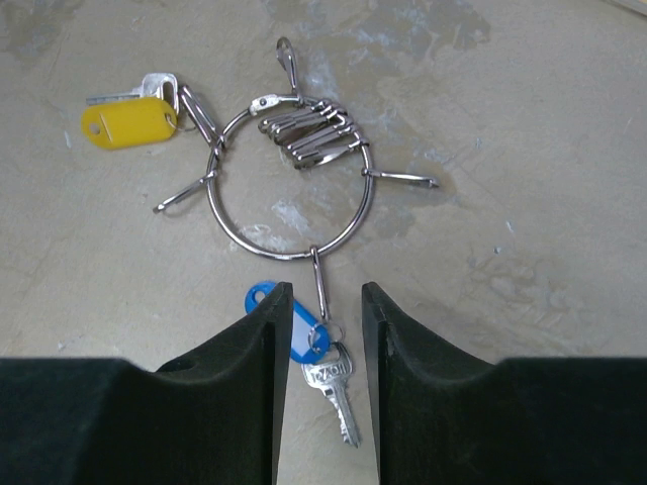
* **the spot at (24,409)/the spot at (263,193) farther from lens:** the spot at (263,193)
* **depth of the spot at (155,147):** 20.8 cm
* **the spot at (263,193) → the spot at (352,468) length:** 14.4 cm
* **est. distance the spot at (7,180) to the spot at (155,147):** 8.4 cm
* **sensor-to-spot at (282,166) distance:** 20.3 cm
